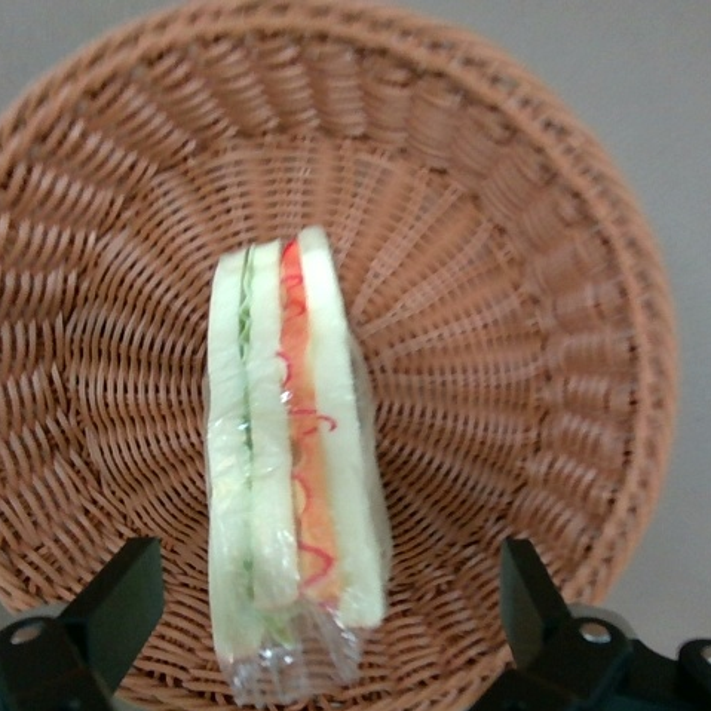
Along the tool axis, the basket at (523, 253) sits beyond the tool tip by 9.8 cm.
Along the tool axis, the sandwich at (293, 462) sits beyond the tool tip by 1.3 cm.
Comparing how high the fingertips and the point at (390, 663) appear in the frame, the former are higher.
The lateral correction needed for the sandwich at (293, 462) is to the left.
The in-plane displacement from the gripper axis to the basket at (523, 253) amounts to 7.5 cm right and 8.5 cm up.
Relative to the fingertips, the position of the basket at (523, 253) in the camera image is higher.
